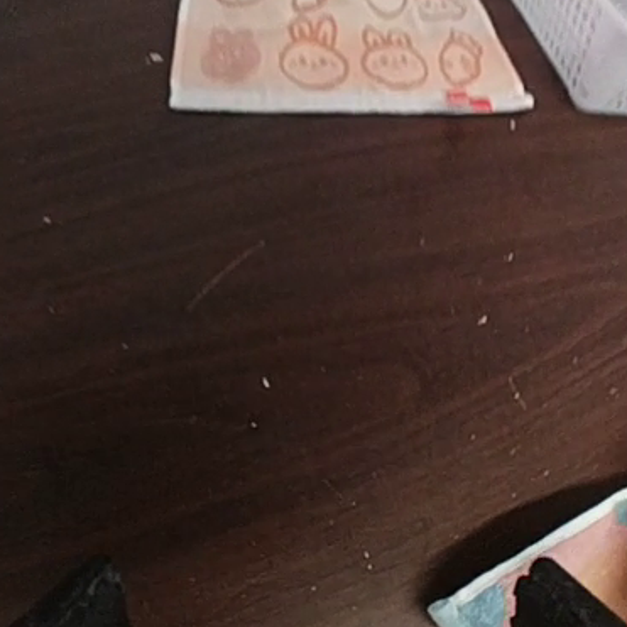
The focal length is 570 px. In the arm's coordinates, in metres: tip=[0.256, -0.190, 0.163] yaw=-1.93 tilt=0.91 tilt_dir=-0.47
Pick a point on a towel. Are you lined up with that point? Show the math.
Towel: at (347, 16)
Where the gripper would land if lowered vertically: (273, 579)
Offset right in the image ≈ 0.038 m
Offset up in the image ≈ 0.362 m
Image right, in the arm's axes = (cos(yaw), sin(yaw)) = (cos(-1.93), sin(-1.93)) = (-0.352, -0.936)
Image up, in the arm's axes = (-sin(yaw), cos(yaw)) = (0.936, -0.352)
Move = offset right × image right + offset up × image up = 0.038 × (-0.352, -0.936) + 0.362 × (0.936, -0.352) = (0.325, -0.163) m
Goal = tip + move = (0.256, -0.190) + (0.325, -0.163) = (0.581, -0.353) m
Length of the move = √(0.325² + (-0.163)²) = 0.364 m
Lined up (within 0.02 m)? 0.364 ≥ 0.02, so no
